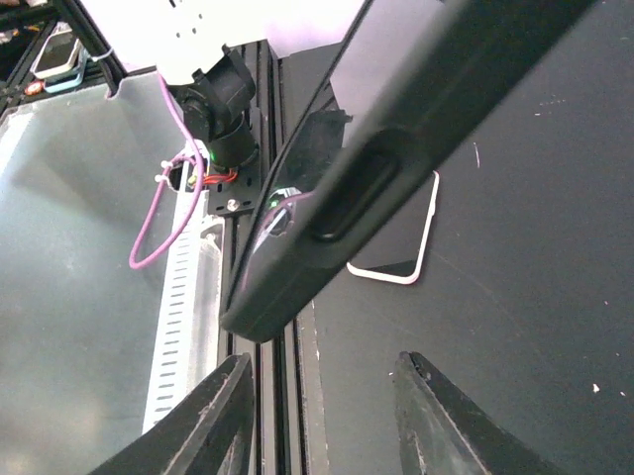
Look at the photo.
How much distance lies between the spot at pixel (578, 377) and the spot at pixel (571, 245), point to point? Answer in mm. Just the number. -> 130
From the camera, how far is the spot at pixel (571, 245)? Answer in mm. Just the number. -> 379
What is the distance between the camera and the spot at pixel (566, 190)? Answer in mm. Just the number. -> 415
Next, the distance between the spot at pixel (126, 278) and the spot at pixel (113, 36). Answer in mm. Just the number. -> 494
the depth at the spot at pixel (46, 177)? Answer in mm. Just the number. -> 617
